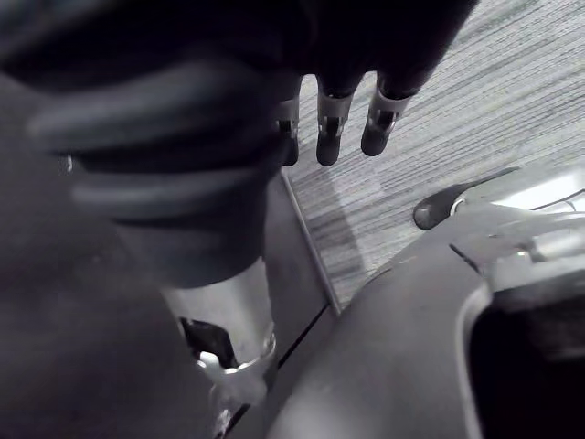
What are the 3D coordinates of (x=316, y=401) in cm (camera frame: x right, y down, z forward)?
(0.9, 4.9, 7.8)

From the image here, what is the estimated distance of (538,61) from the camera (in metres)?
0.450

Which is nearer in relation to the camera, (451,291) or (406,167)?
(451,291)

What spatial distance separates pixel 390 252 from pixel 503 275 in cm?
50.3

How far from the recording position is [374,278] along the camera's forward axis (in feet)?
0.529

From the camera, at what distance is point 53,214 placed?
0.148 metres

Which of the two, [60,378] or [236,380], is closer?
[236,380]

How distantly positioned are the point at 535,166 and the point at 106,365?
63.5 centimetres

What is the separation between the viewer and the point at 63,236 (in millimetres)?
149

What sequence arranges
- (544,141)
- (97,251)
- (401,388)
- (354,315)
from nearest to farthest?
(401,388) → (354,315) → (97,251) → (544,141)

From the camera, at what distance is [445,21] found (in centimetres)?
6.3

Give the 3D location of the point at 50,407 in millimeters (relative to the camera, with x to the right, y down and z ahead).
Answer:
(-105, 80, 120)

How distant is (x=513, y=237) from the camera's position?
0.100 meters

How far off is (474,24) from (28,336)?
2.354 feet

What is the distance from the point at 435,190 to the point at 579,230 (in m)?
0.492

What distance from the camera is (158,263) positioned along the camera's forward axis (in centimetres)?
6.0

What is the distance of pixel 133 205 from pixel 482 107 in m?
0.617

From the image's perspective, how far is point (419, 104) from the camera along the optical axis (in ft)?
1.726

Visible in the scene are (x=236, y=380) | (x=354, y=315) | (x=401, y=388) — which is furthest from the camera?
(x=354, y=315)

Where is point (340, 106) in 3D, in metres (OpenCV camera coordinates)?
(0.026, -0.058, 0.129)

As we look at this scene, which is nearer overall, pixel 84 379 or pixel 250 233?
pixel 250 233

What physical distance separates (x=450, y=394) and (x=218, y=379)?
6.2 cm

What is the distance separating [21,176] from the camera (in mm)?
142
